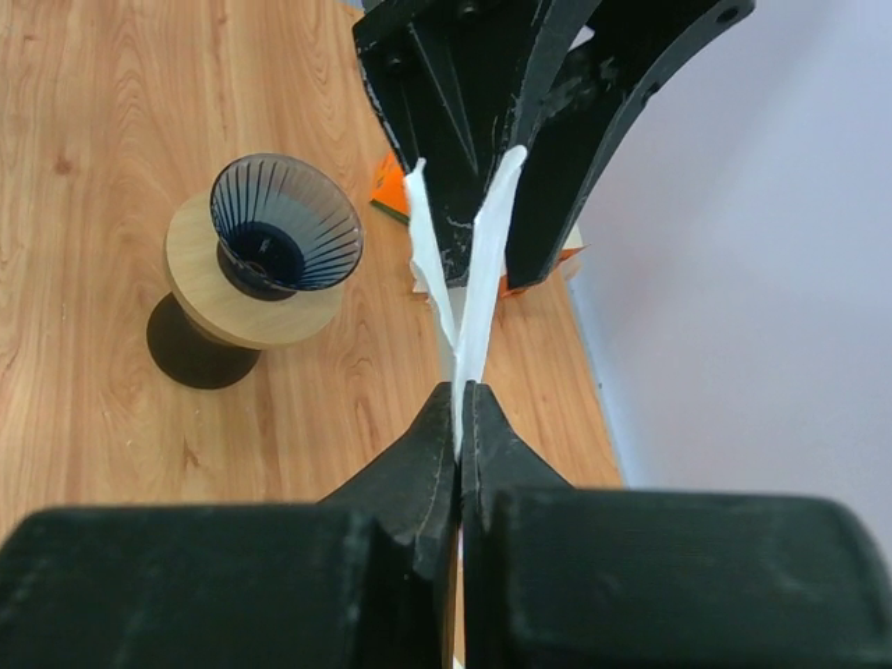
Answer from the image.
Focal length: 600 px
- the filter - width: 8.6 cm
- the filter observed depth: 40.4 cm
